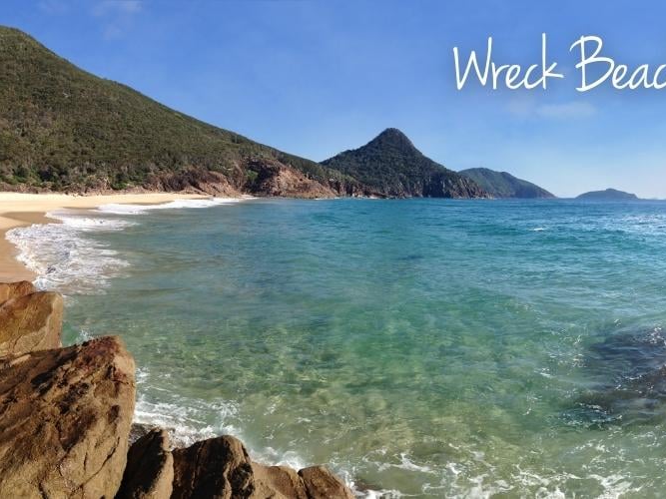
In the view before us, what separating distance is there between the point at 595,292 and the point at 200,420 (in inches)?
541

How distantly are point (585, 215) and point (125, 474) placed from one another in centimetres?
7759

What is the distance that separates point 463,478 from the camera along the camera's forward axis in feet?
19.5

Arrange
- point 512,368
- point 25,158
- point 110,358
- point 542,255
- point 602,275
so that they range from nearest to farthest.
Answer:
point 110,358
point 512,368
point 602,275
point 542,255
point 25,158

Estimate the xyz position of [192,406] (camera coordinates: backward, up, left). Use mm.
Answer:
(-7293, -2379, 2143)

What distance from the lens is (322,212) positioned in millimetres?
69621

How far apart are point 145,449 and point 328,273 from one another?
14.0 metres

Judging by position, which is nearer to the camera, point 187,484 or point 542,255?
point 187,484

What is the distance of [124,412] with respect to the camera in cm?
447

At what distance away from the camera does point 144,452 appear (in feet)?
14.2

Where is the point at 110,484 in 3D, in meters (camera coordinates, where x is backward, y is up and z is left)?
(-3.99, -1.97, 1.87)

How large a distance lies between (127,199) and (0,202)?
27.9 metres

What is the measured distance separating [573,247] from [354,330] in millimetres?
22018

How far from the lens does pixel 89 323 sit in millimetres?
10532

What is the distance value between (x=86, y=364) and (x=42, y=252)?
16527mm

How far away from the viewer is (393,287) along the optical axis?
16.2 meters

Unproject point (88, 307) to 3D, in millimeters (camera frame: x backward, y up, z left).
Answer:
(-11678, -1439, 6034)

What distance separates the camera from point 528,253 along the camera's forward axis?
25.7 metres

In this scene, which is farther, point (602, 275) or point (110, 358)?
point (602, 275)

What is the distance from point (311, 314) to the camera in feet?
41.0

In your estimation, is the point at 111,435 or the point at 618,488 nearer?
the point at 111,435

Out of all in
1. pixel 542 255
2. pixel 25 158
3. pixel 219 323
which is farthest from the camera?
pixel 25 158

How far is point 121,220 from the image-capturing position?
37815 millimetres
